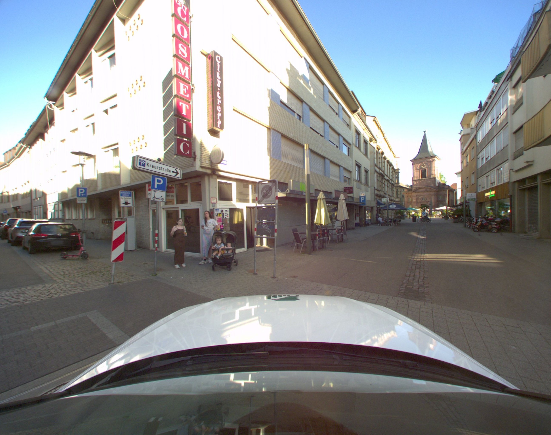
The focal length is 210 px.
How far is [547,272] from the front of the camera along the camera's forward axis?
17.5ft

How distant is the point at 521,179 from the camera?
46.1 ft

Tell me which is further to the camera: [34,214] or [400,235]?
[34,214]

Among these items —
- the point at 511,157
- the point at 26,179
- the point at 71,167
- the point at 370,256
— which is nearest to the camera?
the point at 370,256

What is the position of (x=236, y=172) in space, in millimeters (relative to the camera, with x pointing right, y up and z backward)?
(-1707, 1707, -8140)

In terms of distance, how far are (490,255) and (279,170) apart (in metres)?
9.15

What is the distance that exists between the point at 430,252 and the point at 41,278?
13.1 metres

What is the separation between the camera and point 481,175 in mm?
23429

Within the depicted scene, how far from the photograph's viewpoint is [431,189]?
242 feet

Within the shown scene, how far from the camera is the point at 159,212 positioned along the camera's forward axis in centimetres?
933

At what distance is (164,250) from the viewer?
934cm

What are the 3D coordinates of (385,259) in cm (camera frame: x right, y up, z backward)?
(372, -149, -725)

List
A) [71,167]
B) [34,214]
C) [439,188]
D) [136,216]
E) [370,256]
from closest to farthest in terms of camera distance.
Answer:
1. [370,256]
2. [136,216]
3. [71,167]
4. [34,214]
5. [439,188]

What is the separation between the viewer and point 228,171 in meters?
7.83

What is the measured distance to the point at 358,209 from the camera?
25676 mm

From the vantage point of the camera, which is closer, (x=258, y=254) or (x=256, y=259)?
(x=256, y=259)

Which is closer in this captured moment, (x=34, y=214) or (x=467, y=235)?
(x=467, y=235)

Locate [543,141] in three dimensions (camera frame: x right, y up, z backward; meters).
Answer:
(10.75, 3.02, -8.41)

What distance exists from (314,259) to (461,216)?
3384 centimetres

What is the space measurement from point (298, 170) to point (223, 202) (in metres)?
5.53

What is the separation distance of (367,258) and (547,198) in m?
12.9

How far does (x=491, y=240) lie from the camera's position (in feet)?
38.0

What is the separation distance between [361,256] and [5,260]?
544 inches
